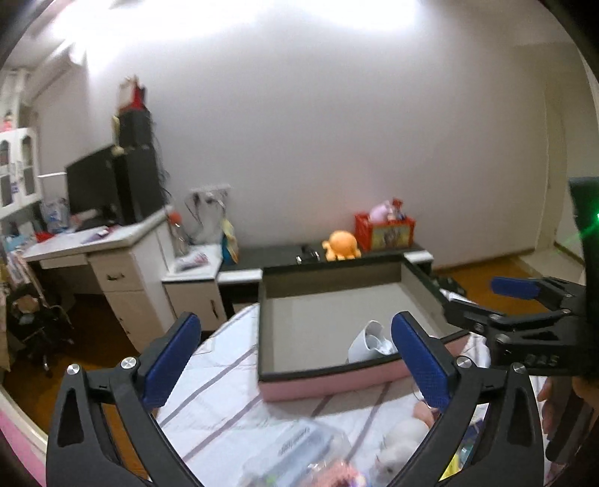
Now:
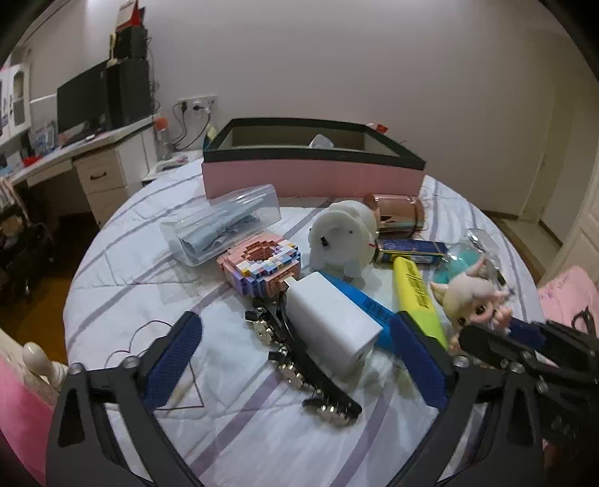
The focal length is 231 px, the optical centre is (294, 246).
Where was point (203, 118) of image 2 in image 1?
[217, 211]
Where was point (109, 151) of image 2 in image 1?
[124, 254]
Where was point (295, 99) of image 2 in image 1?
[309, 186]
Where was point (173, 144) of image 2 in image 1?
[190, 239]
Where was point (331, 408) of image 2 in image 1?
out of view
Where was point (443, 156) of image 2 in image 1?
[457, 215]
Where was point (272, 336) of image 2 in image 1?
out of view
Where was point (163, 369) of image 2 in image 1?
on the gripper
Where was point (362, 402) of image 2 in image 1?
out of view
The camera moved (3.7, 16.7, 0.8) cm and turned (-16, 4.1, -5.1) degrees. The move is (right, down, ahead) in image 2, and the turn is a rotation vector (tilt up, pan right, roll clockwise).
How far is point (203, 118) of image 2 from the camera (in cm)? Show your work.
In image 1: (217, 211)
Lens distortion: too large to triangulate
Depth by eye ~ 112.9 cm
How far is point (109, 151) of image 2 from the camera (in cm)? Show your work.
In image 1: (124, 254)
Lens distortion: too large to triangulate
Depth by eye ~ 68.9 cm
